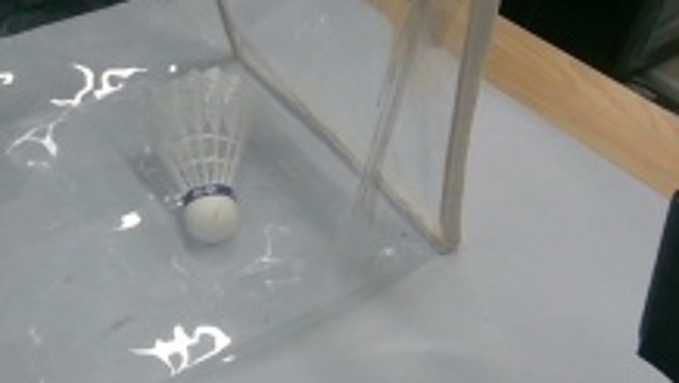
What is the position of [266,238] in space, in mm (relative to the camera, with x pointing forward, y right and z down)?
(330, -37, 23)

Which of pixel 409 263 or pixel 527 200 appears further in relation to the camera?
pixel 527 200

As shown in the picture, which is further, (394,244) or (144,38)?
(144,38)

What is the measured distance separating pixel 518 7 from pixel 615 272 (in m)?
1.24

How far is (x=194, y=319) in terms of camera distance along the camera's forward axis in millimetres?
292

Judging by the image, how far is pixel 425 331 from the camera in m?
0.30

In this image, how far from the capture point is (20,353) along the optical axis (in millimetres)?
270

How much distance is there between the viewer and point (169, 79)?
418 millimetres

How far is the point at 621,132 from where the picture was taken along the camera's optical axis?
446 mm

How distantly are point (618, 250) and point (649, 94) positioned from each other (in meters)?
1.45

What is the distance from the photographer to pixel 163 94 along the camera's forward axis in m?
0.41

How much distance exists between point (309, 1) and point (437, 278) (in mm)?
262

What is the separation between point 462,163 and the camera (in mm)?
303

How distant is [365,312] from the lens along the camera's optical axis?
30.3cm

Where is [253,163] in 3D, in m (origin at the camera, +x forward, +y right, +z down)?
(0.369, -0.048, -0.015)

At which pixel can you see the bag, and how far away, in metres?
(116, 169), 0.358 metres

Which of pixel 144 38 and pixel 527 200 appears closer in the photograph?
pixel 527 200

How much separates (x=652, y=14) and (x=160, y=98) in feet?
4.51
